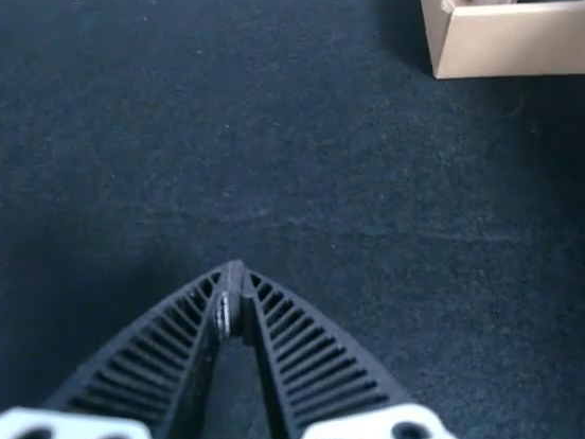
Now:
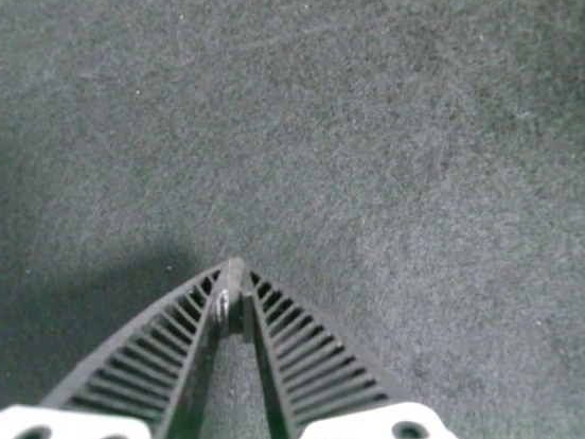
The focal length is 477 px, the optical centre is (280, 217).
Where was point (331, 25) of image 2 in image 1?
[513, 239]
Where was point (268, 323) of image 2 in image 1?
on the gripper
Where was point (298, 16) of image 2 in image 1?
[484, 224]
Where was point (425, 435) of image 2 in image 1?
on the gripper
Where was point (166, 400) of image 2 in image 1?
on the gripper
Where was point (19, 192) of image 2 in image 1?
hidden
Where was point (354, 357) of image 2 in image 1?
on the gripper
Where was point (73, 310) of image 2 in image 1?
[235, 421]
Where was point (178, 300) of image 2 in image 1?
on the gripper
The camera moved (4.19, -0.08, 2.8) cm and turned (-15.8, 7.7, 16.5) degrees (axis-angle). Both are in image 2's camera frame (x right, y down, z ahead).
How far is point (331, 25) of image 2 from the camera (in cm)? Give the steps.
In image 1: (513, 239)
Lens distortion: small
Without the rotation = (513, 239) rotated by (15.8, -7.7, -16.5) degrees = (425, 51)
Shift in x = 425 − 331 = 94 px
Pixels from centre = 425 − 280 = 145 px
Depth = (focal length × move right − pixels from centre × move ahead) ÷ shift = (477 × 4.19 − 145 × 2.8) ÷ 94 = (1998.63 − 406) ÷ 94 = 1592.63 ÷ 94 = 16.9 cm
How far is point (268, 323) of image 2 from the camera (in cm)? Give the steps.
In image 1: it moves with the camera, so can't triangulate
Depth ≈ 10.7 cm
